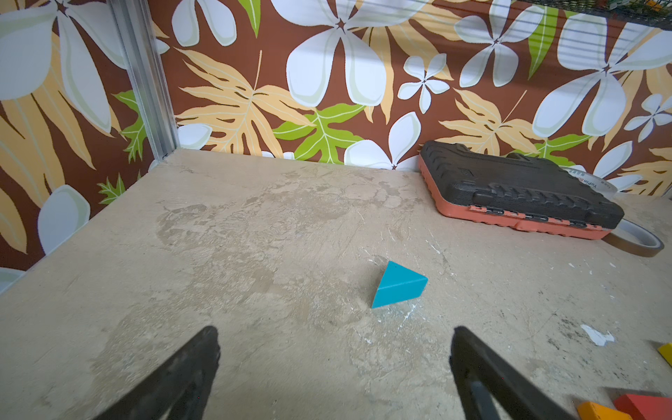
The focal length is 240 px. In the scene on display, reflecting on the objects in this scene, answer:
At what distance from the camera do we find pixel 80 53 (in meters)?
0.306

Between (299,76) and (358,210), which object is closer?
(358,210)

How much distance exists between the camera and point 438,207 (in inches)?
14.91

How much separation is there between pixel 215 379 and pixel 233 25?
17.99 inches

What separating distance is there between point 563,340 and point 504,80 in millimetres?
419

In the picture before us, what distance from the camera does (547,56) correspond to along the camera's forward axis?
0.430 m

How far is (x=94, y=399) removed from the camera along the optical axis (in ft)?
0.515

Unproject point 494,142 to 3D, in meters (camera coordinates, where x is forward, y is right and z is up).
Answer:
(0.514, 0.346, 0.132)

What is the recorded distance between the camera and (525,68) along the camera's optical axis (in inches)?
17.25

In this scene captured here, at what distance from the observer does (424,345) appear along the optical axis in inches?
8.38

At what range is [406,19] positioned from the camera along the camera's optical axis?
0.392 meters

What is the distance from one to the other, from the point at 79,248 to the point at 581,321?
53.9 cm

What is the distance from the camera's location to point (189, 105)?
450 millimetres

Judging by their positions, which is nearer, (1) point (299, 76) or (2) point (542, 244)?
(2) point (542, 244)

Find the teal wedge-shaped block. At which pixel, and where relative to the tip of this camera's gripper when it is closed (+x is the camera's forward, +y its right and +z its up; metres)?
(398, 285), offset (0.133, 0.062, -0.020)

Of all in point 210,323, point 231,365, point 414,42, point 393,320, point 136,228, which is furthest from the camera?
point 414,42

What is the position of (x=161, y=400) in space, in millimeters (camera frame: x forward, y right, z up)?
(65, -48, -50)

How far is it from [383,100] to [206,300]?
1.385 feet
